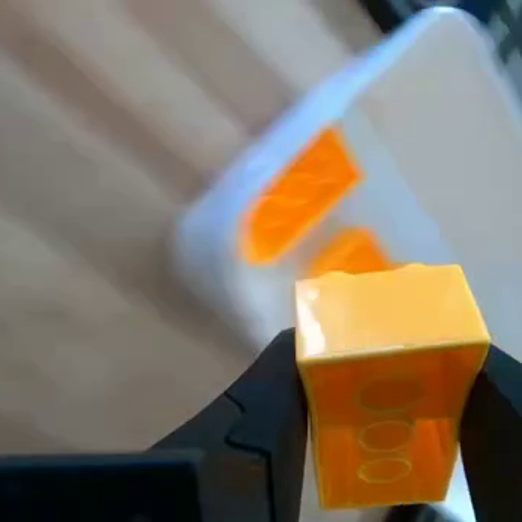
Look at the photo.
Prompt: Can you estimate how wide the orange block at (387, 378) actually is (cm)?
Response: Around 2.9 centimeters.

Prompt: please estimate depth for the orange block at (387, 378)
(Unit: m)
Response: Around 0.082 meters.

